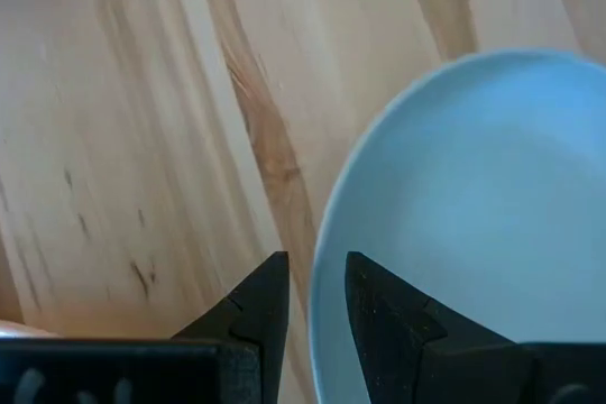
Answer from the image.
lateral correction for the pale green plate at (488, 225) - right by 0.077 m
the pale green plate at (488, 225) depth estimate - 0.158 m
